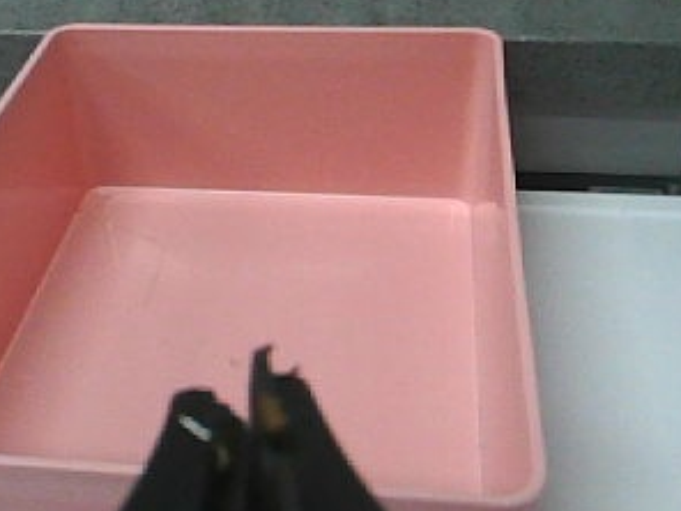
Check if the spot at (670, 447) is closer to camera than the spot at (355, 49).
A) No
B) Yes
B) Yes
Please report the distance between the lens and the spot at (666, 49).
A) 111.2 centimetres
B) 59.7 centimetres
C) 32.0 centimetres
B) 59.7 centimetres
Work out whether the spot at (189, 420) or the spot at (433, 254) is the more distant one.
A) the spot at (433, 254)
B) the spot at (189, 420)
A) the spot at (433, 254)
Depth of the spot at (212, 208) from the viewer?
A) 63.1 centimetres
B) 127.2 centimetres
A) 63.1 centimetres
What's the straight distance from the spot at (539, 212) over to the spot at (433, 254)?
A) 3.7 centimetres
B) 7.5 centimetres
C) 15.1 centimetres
B) 7.5 centimetres
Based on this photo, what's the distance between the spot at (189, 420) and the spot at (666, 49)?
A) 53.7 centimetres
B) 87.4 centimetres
A) 53.7 centimetres
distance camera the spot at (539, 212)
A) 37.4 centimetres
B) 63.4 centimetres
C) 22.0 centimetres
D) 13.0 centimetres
B) 63.4 centimetres
